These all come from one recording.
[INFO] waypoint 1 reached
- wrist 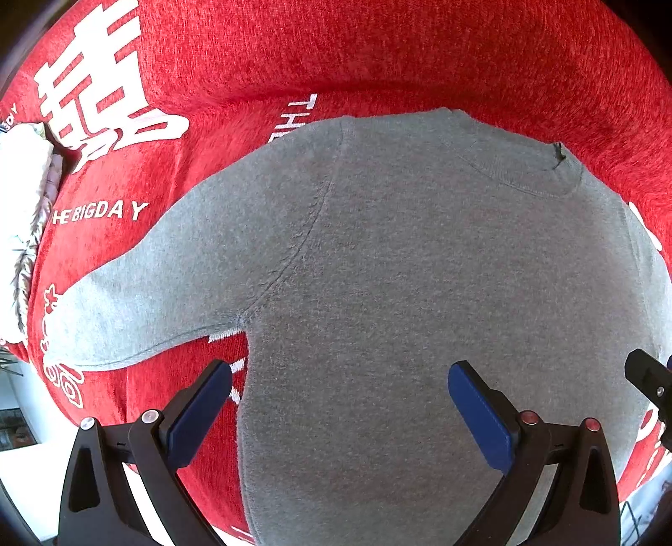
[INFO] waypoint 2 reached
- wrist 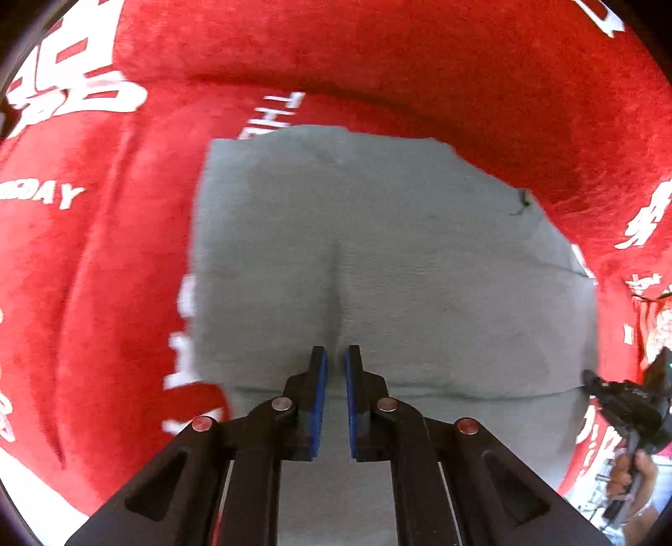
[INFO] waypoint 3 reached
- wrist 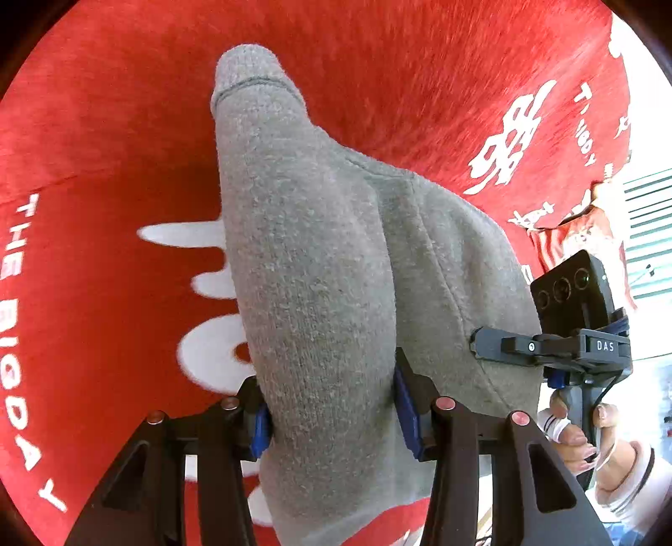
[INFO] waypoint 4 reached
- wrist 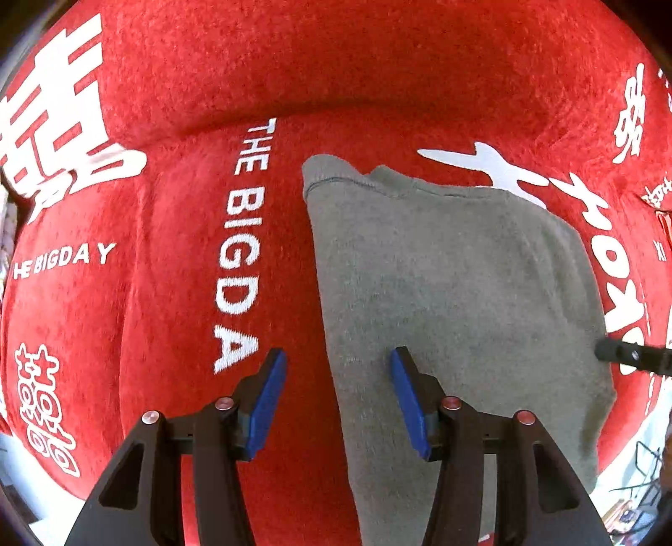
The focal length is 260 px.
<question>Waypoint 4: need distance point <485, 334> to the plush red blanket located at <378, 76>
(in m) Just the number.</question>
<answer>0.248</answer>
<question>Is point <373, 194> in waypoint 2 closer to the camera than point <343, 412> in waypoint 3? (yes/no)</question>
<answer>no</answer>
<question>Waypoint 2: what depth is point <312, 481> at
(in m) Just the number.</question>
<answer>0.126</answer>
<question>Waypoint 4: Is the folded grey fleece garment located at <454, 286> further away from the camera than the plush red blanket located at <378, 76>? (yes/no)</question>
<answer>no</answer>
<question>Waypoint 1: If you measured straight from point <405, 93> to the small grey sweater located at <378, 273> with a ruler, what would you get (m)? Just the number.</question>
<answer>0.191</answer>
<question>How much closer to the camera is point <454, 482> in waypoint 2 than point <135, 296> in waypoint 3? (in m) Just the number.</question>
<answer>0.122</answer>
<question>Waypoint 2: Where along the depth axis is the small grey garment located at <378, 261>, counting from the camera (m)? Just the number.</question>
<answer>0.175</answer>
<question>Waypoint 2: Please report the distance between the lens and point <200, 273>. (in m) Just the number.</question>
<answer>0.152</answer>
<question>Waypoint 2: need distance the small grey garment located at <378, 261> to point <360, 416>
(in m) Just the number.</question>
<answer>0.116</answer>
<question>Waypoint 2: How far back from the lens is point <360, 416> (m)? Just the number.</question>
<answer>0.079</answer>
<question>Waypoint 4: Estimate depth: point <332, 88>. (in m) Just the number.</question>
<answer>0.210</answer>
